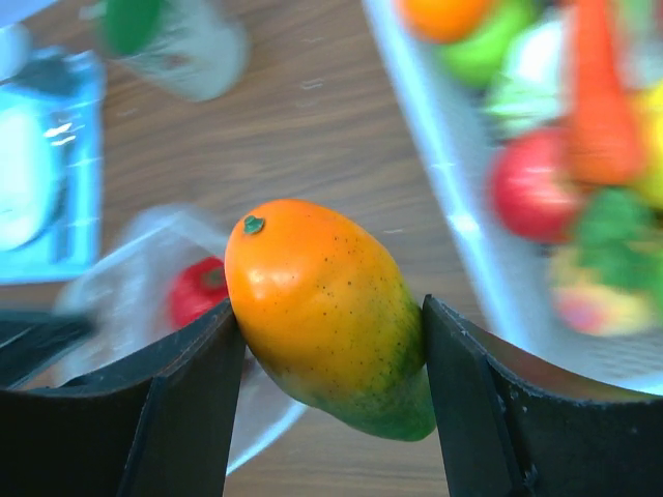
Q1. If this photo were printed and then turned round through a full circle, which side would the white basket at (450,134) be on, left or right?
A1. right

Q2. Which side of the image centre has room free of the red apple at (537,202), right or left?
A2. left

